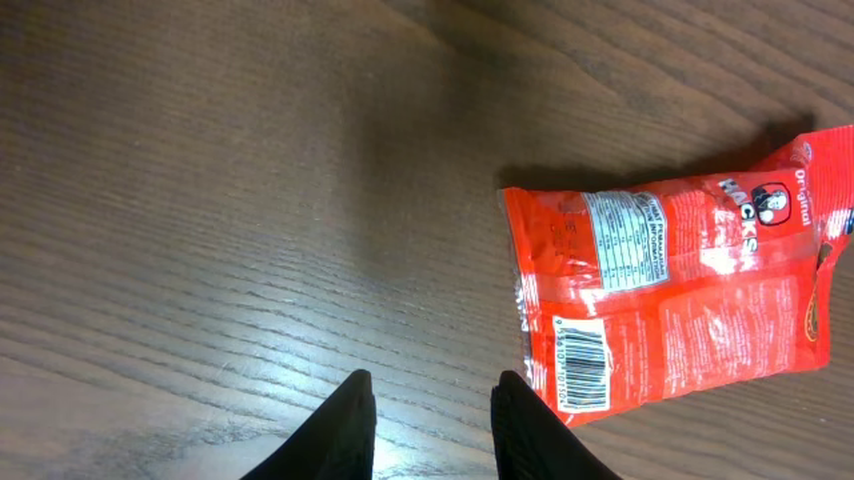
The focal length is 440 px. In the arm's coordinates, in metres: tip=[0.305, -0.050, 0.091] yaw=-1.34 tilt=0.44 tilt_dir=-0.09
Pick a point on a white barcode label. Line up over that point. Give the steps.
White barcode label: at (582, 354)
Spot straight below the gripper: (395, 306)
Error right in the picture ≈ 0.076 m
Error up in the picture ≈ -0.017 m
Picture right, in the arm's axes = (cos(yaw), sin(yaw)) = (cos(-1.34), sin(-1.34)) = (0.229, -0.973)
Picture up, in the arm's axes = (-sin(yaw), cos(yaw)) = (0.973, 0.229)
Move = error right × picture right + error up × picture up = 0.076 × (0.229, -0.973) + (-0.017) × (0.973, 0.229) = (0.001, -0.078) m
Goal = tip + move = (0.305, -0.050) + (0.001, -0.078) = (0.306, -0.128) m
Length of the move = √(0.001² + (-0.078)²) = 0.078 m
Lined up before moving (within 0.02 m)? 0.078 ≥ 0.02, so no
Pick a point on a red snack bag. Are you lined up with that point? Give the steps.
Red snack bag: at (677, 267)
Spot straight below the gripper: (395, 306)
Error right in the picture ≈ 0.115 m
Error up in the picture ≈ 0.020 m
Picture right, in the arm's axes = (cos(yaw), sin(yaw)) = (cos(-1.34), sin(-1.34)) = (0.229, -0.973)
Picture up, in the arm's axes = (-sin(yaw), cos(yaw)) = (0.973, 0.229)
Move = error right × picture right + error up × picture up = 0.115 × (0.229, -0.973) + 0.020 × (0.973, 0.229) = (0.046, -0.107) m
Goal = tip + move = (0.305, -0.050) + (0.046, -0.107) = (0.351, -0.157) m
Length of the move = √(0.046² + (-0.107)²) = 0.116 m
Lined up (within 0.02 m)? 0.116 ≥ 0.02, so no
